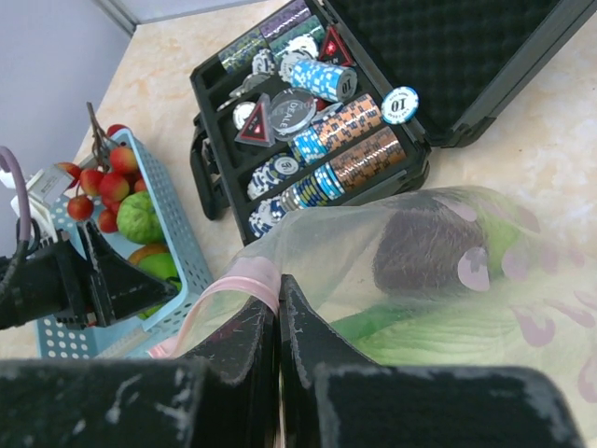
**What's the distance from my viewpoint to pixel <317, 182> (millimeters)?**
About 408 millimeters.

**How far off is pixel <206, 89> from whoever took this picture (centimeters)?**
About 56.6 centimeters.

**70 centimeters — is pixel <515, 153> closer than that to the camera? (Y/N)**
Y.

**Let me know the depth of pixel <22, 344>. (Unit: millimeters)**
About 599 millimeters.

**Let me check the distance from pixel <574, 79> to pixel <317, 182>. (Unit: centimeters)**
About 28.1 centimeters.

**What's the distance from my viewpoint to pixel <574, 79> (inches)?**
About 16.3 inches.

